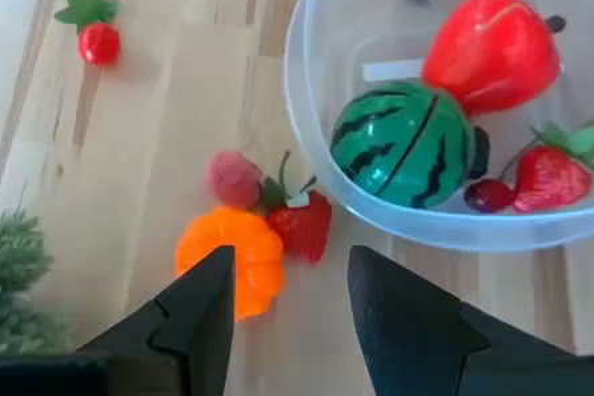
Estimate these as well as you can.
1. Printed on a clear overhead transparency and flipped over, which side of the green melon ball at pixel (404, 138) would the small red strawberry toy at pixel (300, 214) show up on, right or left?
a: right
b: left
a
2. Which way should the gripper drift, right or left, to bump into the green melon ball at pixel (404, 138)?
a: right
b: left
a
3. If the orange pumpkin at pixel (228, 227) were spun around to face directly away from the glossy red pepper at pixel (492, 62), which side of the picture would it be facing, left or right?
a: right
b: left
b
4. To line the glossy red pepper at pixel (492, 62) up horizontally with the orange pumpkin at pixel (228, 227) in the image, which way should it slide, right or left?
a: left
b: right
a
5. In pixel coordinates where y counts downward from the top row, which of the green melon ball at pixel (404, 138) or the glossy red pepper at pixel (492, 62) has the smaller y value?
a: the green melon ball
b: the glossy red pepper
b
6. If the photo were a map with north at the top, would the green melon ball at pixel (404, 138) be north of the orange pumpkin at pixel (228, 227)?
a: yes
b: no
a
